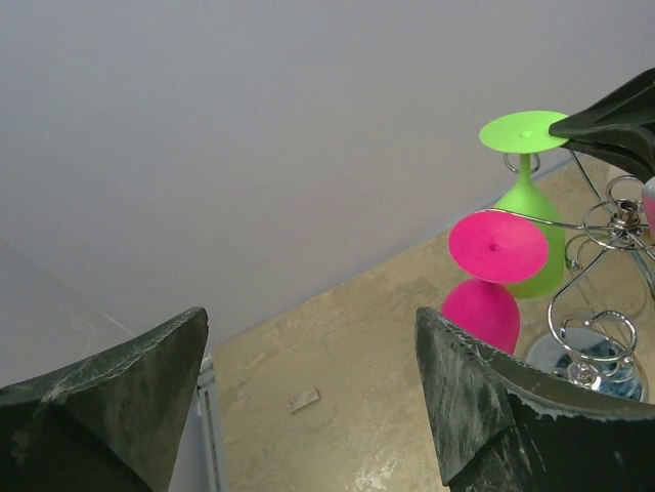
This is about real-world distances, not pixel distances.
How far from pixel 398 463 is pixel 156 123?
0.56 meters

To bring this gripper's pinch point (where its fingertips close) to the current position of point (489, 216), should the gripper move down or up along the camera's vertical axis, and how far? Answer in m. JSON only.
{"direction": "up", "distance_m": 0.052}

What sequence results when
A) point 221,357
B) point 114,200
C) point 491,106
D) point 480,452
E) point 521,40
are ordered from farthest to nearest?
point 221,357 > point 491,106 > point 521,40 > point 114,200 > point 480,452

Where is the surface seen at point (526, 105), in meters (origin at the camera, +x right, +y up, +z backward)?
(0.337, 0.250, -0.685)

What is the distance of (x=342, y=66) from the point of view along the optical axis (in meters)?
0.54

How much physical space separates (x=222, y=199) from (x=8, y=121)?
26.7 cm

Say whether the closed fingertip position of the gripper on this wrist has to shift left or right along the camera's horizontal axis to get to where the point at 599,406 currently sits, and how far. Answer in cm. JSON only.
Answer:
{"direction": "right", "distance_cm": 4.8}

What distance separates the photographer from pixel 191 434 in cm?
70.2

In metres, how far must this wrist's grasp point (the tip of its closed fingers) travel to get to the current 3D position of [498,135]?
0.29

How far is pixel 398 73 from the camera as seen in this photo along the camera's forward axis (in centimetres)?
57.6

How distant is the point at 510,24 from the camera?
1.913ft

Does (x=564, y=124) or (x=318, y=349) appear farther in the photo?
(x=318, y=349)

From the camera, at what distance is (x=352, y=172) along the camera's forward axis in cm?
65.8

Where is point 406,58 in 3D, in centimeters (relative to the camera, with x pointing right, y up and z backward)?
(10.6, 27.2, -56.7)

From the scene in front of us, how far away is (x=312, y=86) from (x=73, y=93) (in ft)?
0.96

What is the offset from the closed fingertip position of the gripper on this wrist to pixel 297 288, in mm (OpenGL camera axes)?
(-61, -51, -632)

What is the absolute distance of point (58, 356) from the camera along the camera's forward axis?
52.2 cm

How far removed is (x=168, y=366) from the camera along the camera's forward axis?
0.365 feet

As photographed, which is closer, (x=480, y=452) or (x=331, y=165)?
(x=480, y=452)

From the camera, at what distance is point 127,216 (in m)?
0.57

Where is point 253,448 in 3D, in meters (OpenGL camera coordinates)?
(-0.129, -0.323, -0.643)

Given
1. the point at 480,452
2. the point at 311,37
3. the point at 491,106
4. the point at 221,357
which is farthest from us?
the point at 221,357

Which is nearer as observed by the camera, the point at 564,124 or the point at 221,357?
the point at 564,124

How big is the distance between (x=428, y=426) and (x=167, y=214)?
494 mm

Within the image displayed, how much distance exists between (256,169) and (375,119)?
19.7 centimetres

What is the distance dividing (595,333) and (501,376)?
1.930 feet

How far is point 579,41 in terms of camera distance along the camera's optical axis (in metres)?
0.64
